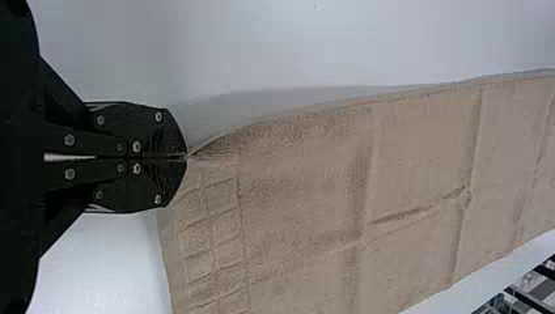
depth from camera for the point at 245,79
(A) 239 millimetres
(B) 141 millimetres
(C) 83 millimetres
A
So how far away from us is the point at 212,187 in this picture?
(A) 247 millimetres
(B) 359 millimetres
A
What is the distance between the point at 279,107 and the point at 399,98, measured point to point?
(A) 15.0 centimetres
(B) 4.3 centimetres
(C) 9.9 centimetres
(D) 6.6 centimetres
A
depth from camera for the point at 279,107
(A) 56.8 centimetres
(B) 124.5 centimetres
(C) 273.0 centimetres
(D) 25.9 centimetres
D
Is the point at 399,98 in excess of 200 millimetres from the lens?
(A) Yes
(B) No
A
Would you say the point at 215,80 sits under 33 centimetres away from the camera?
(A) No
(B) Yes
B
